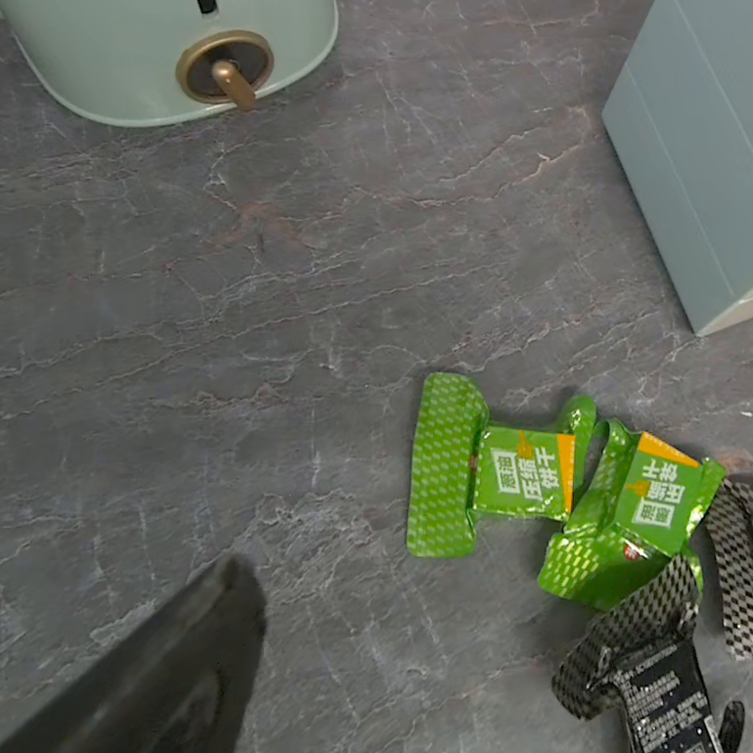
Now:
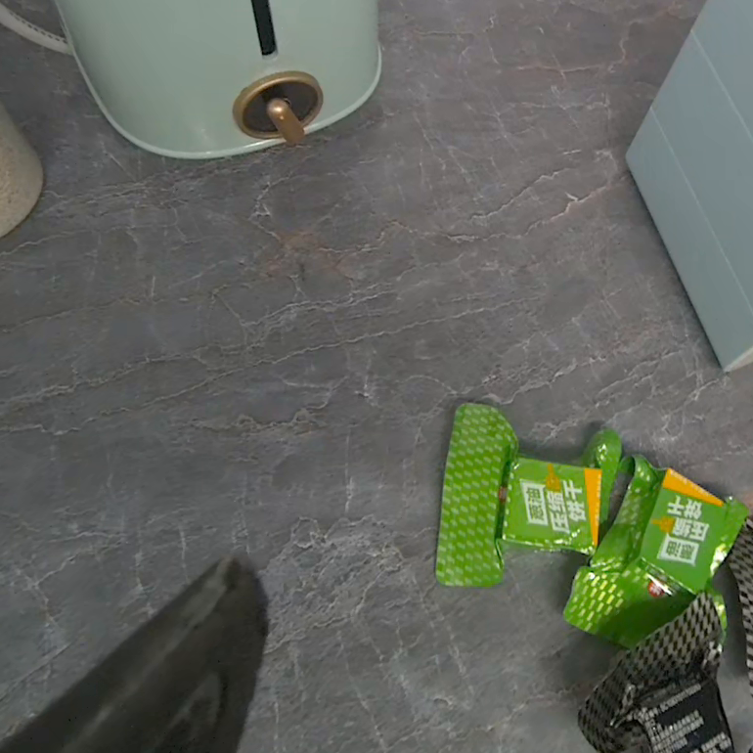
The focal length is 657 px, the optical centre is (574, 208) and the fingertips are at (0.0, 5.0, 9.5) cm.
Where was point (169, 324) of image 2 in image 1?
[121, 300]
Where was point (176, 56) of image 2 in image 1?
[105, 15]
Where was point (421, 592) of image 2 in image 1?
[392, 564]
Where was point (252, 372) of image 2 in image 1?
[211, 347]
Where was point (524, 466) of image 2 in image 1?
[495, 434]
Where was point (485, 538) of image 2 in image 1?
[456, 508]
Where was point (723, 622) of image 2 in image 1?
[699, 582]
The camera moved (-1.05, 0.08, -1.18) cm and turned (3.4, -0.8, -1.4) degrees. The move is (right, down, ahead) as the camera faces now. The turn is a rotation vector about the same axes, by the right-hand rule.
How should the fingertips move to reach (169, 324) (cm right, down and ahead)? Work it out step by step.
Same point in image 1: (121, 300)
Lens distortion: small
Corrected for the turn = (121, 300) rotated by (-3.4, 0.8, 1.4) degrees = (128, 328)
Disparity in x = 128 − 169 = -41 px
Pixels from centre = 128 − 574 = -446 px
Depth = (focal length × move right − pixels from centre × move ahead) / disparity = (657 × (-1.05) − (-446) × (-1.18)) / (-41) = (-689.85 − 526.28) / (-41) = -1216.13 / (-41) = 29.7 cm
Right of the camera ≈ -18.3 cm
Down from the camera ≈ 4.9 cm
From the fingertips = (right, down, depth) − fingertips = (-18.3, 4.9, 29.7) − (0.0, 5.0, 9.5) = (-18.3, -0.1, 20.2) cm
Between the fingers? no
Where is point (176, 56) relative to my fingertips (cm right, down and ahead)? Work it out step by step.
Same point in image 1: (105, 15)
Lens distortion: small
Corrected for the turn = (105, 15) rotated by (-3.4, 0.8, 1.4) degrees = (130, 47)
Disparity in x = 130 − 176 = -46 px
Pixels from centre = 130 − 574 = -444 px
Depth = (focal length × move right − pixels from centre × move ahead) / disparity = (657 × (-1.05) − (-444) × (-1.18)) / (-46) = (-689.85 − 523.92) / (-46) = -1213.77 / (-46) = 26.4 cm
Right of the camera ≈ -16.0 cm
Down from the camera ≈ -5.7 cm
From the fingertips = (right, down, depth) − fingertips = (-16.0, -5.7, 26.4) − (0.0, 5.0, 9.5) = (-16.0, -10.7, 16.9) cm
Between the fingers? no
